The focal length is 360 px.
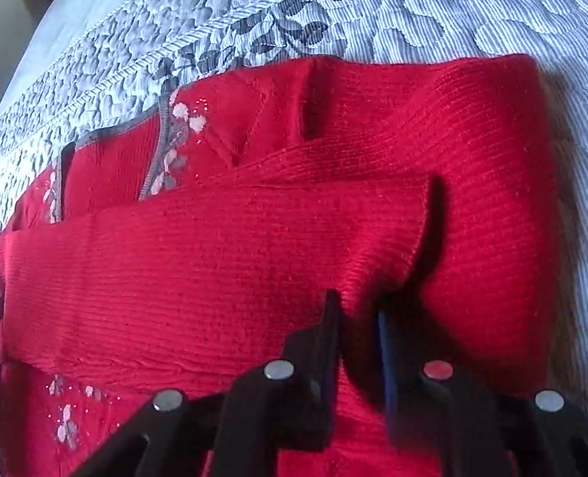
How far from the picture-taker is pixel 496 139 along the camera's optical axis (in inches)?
3.48

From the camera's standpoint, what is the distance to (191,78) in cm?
22.8

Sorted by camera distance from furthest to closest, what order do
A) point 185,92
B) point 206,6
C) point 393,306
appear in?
point 206,6 > point 185,92 > point 393,306

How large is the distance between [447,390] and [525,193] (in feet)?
0.190

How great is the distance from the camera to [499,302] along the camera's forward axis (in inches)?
3.28

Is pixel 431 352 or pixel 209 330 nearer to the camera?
pixel 431 352

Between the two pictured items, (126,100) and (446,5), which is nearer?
(446,5)

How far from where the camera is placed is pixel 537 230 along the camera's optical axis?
81 mm

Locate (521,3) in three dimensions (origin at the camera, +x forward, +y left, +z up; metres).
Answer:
(0.112, -0.098, 0.107)

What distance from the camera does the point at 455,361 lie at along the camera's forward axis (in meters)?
0.087

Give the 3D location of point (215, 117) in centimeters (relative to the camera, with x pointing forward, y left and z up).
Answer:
(18.7, 4.5, 6.5)

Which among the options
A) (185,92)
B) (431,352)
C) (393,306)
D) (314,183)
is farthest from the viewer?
(185,92)

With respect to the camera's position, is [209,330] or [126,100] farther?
[126,100]

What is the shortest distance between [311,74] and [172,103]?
0.335ft

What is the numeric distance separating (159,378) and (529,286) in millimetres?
148

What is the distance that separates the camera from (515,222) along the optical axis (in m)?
0.083

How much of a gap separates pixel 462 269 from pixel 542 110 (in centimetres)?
5.9

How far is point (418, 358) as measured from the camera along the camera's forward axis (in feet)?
0.256

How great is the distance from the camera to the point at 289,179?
0.139 meters

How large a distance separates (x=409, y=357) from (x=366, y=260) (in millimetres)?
37

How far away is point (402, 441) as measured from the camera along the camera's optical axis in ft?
0.215

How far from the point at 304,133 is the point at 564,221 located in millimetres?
106

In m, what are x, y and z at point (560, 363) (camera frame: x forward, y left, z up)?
(0.080, -0.076, -0.039)
